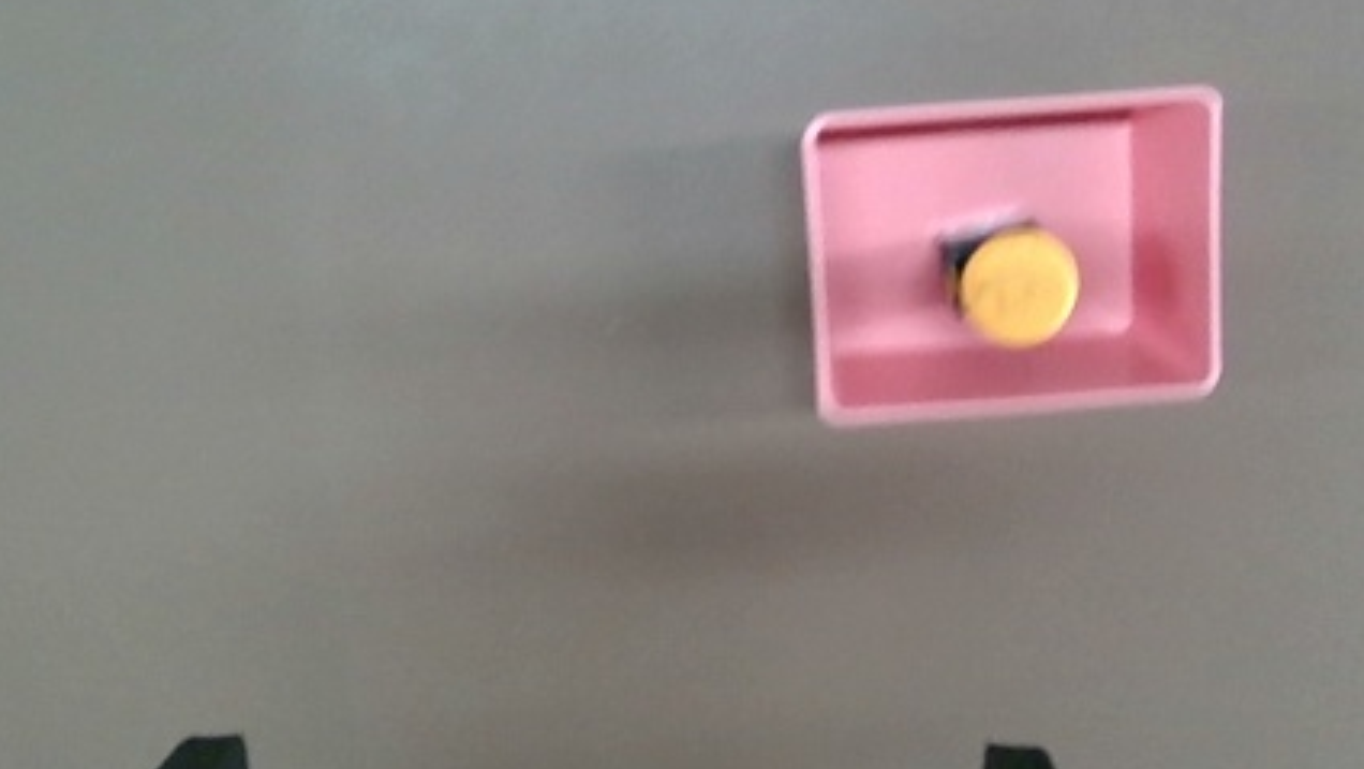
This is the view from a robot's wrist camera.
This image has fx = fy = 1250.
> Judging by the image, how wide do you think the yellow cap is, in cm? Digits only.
4.0
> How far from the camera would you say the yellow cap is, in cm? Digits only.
42.3
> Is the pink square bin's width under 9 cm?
nope
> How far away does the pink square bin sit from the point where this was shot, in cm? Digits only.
49.6
